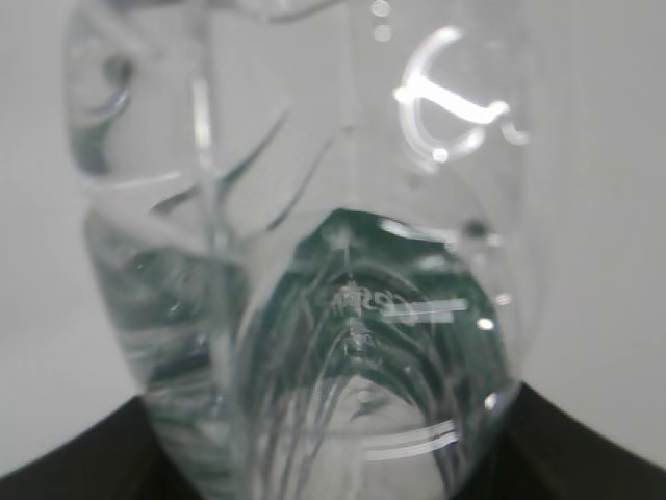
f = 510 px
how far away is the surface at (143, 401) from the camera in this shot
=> I'd estimate 8.5 centimeters.
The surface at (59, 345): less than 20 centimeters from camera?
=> No
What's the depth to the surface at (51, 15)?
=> Looks like 24.0 centimeters.
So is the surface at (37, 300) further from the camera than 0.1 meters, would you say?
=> Yes
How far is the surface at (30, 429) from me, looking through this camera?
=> Looks like 24.4 centimeters.
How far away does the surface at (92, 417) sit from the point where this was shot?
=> I'd say 28.6 centimeters.
